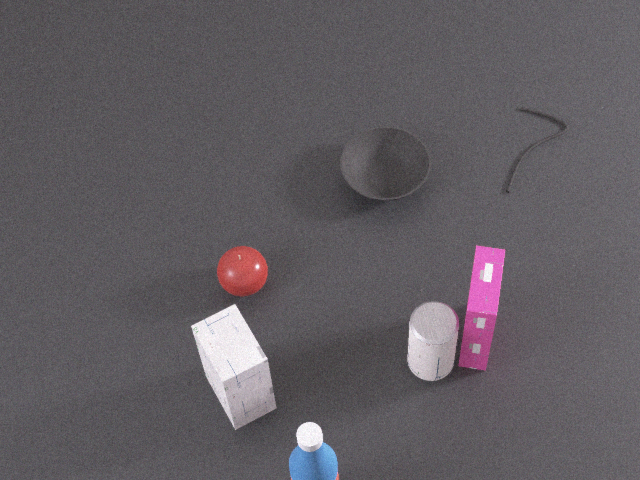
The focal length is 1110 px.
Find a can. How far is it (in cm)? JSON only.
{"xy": [432, 340], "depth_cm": 146.7}
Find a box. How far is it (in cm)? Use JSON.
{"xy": [235, 366], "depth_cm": 141.8}
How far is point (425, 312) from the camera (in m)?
1.490
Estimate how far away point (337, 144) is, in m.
1.798
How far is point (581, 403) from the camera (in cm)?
154.2
